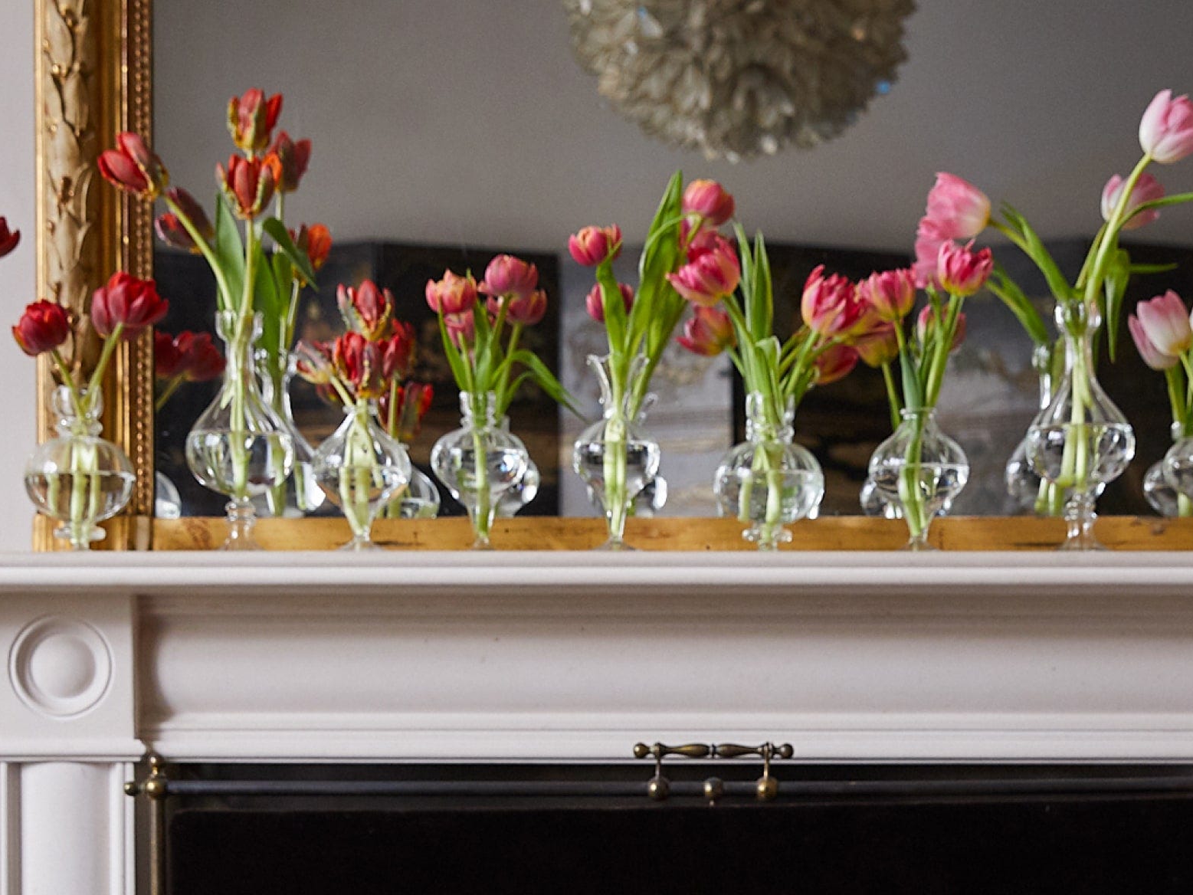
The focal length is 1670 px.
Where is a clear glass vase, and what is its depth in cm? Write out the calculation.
Position in the image: (1080, 431)
Endpoints: (1078, 305), (1083, 549)
Apparent span = √((1083 - 1078)² + (549 - 305)²) = 244 px
True span ≈ 21.7 cm
Distance = focal length × true span / apparent span = 1670 × 21.7 / 244 = 148.5 cm
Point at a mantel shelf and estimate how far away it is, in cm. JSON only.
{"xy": [736, 578], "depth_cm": 136.9}
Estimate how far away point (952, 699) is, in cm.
148.1
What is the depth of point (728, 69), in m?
1.60
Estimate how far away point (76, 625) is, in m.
1.46
